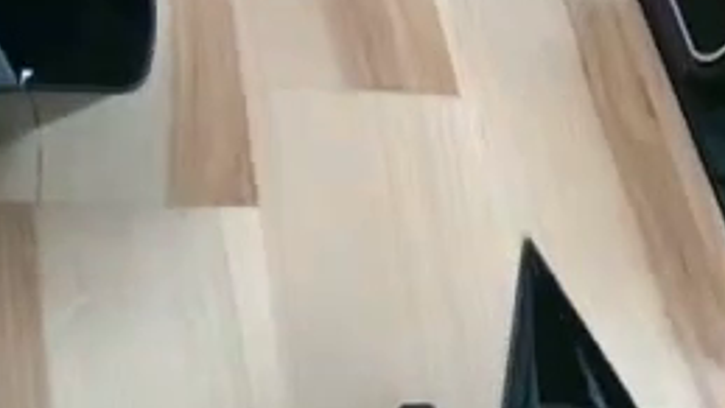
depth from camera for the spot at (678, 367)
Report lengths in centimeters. 15.9
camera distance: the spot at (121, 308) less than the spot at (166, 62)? Yes.
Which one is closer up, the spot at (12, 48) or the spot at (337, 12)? spot at (12, 48)
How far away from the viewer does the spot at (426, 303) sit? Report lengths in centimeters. 15.1
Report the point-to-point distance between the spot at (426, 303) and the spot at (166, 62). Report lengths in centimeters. 6.2
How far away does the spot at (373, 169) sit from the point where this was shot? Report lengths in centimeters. 16.3
